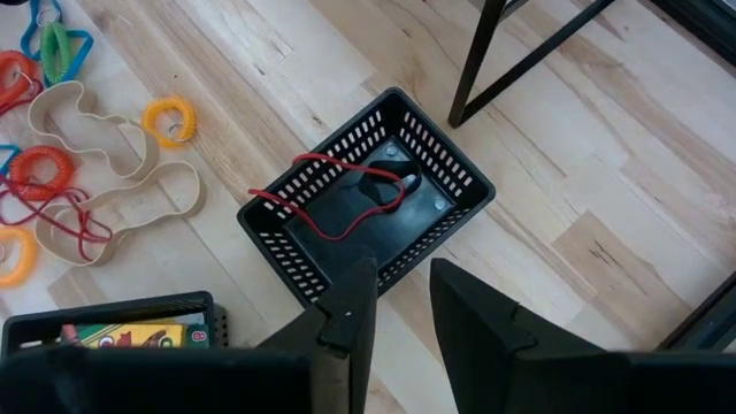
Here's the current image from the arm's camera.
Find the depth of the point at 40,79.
0.363m
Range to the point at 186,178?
0.338m
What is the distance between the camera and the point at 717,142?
0.311m
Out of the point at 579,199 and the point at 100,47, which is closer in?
the point at 579,199
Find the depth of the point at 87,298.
0.323m
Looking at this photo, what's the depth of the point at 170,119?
0.350m
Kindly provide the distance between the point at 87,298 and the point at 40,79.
0.222m
